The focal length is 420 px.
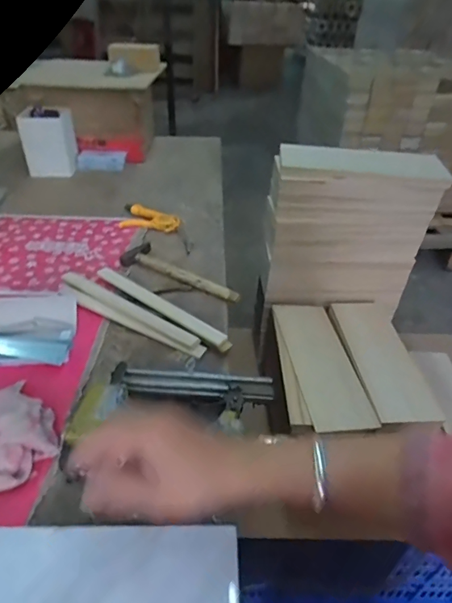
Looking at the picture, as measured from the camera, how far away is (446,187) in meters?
0.711

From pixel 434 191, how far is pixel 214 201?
0.482m

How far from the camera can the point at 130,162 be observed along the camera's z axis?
120.2 centimetres

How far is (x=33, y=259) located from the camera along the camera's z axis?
81.5 cm

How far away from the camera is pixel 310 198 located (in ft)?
2.364

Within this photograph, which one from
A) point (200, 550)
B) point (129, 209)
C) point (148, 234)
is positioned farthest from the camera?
point (129, 209)

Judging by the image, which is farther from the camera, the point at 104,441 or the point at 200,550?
the point at 200,550

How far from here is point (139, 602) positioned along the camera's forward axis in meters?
0.373

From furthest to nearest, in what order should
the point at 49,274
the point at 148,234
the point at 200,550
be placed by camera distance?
the point at 148,234 → the point at 49,274 → the point at 200,550

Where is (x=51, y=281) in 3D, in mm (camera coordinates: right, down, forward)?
(-316, -36, 762)

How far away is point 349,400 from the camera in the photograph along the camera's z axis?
648 millimetres

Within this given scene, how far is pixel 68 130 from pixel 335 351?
90.0 cm

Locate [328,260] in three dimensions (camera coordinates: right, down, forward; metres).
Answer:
(0.193, -0.078, 0.794)

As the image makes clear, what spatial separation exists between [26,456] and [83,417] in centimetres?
8.6

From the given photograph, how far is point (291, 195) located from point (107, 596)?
0.601m

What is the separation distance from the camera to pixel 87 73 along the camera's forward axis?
1949 mm

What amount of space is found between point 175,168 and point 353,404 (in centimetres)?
79.3

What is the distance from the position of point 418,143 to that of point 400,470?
2343mm

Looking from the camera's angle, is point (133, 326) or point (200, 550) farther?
point (133, 326)

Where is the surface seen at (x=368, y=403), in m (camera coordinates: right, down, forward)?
(0.221, 0.158, 0.652)

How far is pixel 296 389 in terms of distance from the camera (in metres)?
0.665

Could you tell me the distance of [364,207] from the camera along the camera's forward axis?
28.53 inches

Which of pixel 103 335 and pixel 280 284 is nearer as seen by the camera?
pixel 103 335
